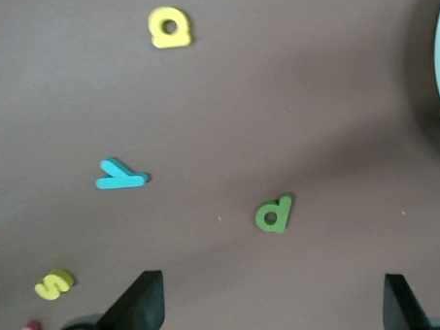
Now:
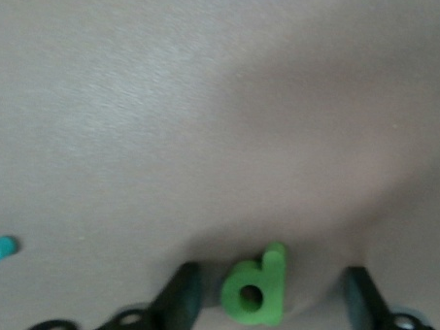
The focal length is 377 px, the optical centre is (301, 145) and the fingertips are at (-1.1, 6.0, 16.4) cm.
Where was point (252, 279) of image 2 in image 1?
[273, 209]
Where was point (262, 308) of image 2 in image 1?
[275, 223]
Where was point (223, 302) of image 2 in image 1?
[256, 218]
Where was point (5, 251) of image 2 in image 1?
[145, 180]
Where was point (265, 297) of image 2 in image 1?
[278, 218]
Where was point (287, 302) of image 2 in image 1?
[289, 223]
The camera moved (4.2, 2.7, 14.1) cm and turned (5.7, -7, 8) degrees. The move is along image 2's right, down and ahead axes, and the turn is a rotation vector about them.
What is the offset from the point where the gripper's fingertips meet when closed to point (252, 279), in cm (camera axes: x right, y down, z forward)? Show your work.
Match in image 1: (273, 209)
Lens distortion: small
Without the rotation = (273, 209) rotated by (-5.7, 7, -8) degrees = (331, 248)
Disparity in x = 331 - 252 = 79 px
Pixels from centre = 331 - 301 = 30 px
Depth = (focal length * move right - pixels from centre * move ahead) / disparity = (377 * 4.2 - 30 * 14.1) / 79 = (1583.4 - 423) / 79 = 1160.4 / 79 = 14.7 cm
Right of the camera = (x - centre x) * depth / focal length = (252 - 301) * 14.7 / 377 = -1.9 cm
Down from the camera = (y - centre y) * depth / focal length = (279 - 145) * 14.7 / 377 = 5.2 cm
From the fingertips = (right, down, depth) - fingertips = (-1.9, 5.2, 14.7) - (-1.1, 6.0, 16.4) = (-0.8, -0.8, -1.7) cm
Would the fingertips close on that exact spot? yes
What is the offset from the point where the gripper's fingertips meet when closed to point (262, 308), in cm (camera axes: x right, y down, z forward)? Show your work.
Match in image 1: (275, 223)
Lens distortion: small
Without the rotation = (275, 223) rotated by (-5.7, 7, -8) degrees = (335, 263)
Disparity in x = 335 - 262 = 73 px
Pixels from centre = 335 - 301 = 34 px
Depth = (focal length * move right - pixels from centre * move ahead) / disparity = (377 * 4.2 - 34 * 14.1) / 73 = (1583.4 - 479.4) / 73 = 1104 / 73 = 15.1 cm
Right of the camera = (x - centre x) * depth / focal length = (262 - 301) * 15.1 / 377 = -1.6 cm
Down from the camera = (y - centre y) * depth / focal length = (308 - 145) * 15.1 / 377 = 6.5 cm
From the fingertips = (right, down, depth) - fingertips = (-1.6, 6.5, 15.1) - (-1.1, 6.0, 16.4) = (-0.5, 0.5, -1.3) cm
Would the fingertips close on that exact spot? yes
